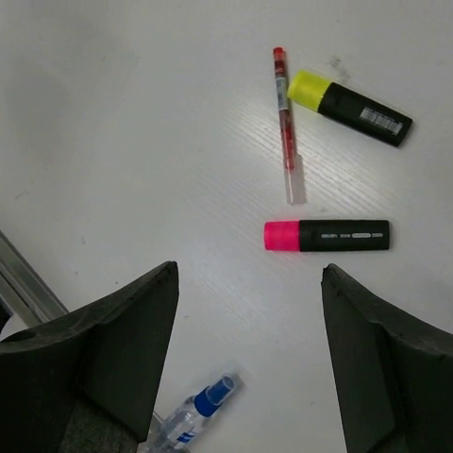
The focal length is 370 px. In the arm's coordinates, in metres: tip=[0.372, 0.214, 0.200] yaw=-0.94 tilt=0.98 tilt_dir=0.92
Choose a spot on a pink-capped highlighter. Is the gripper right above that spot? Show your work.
Pink-capped highlighter: pixel (293, 235)
Spot straight below the gripper: (340, 256)
Gap right in the picture ≈ -0.037 m
Gap up in the picture ≈ 0.019 m
Picture right, in the arm's axes = (cos(yaw), sin(yaw)) = (cos(-0.94), sin(-0.94)) = (0.590, -0.808)
Picture up, in the arm's axes = (-sin(yaw), cos(yaw)) = (0.808, 0.590)
Move = gap right × picture right + gap up × picture up = -0.037 × (0.590, -0.808) + 0.019 × (0.808, 0.590) = (-0.006, 0.041) m
Goal = tip + move = (0.372, 0.214) + (-0.006, 0.041) = (0.366, 0.255) m
Length of the move = √((-0.006)² + 0.041²) = 0.041 m
Lined up (within 0.02 m)? 0.041 ≥ 0.02, so no
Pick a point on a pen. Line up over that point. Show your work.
Pen: pixel (293, 175)
Spot straight below the gripper: (340, 256)
Gap right in the picture ≈ -0.041 m
Gap up in the picture ≈ 0.072 m
Picture right, in the arm's axes = (cos(yaw), sin(yaw)) = (cos(-0.94), sin(-0.94)) = (0.590, -0.808)
Picture up, in the arm's axes = (-sin(yaw), cos(yaw)) = (0.808, 0.590)
Move = gap right × picture right + gap up × picture up = -0.041 × (0.590, -0.808) + 0.072 × (0.808, 0.590) = (0.034, 0.076) m
Goal = tip + move = (0.372, 0.214) + (0.034, 0.076) = (0.406, 0.290) m
Length of the move = √(0.034² + 0.076²) = 0.083 m
Lined up before the move (within 0.02 m)? 0.083 ≥ 0.02, so no
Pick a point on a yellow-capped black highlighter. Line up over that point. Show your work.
Yellow-capped black highlighter: pixel (316, 93)
Spot straight below the gripper: (340, 256)
Gap right in the picture ≈ -0.015 m
Gap up in the picture ≈ 0.135 m
Picture right, in the arm's axes = (cos(yaw), sin(yaw)) = (cos(-0.94), sin(-0.94)) = (0.590, -0.808)
Picture up, in the arm's axes = (-sin(yaw), cos(yaw)) = (0.808, 0.590)
Move = gap right × picture right + gap up × picture up = -0.015 × (0.590, -0.808) + 0.135 × (0.808, 0.590) = (0.100, 0.092) m
Goal = tip + move = (0.372, 0.214) + (0.100, 0.092) = (0.472, 0.306) m
Length of the move = √(0.100² + 0.092²) = 0.136 m
Lined up before the move (within 0.02 m)? 0.136 ≥ 0.02, so no
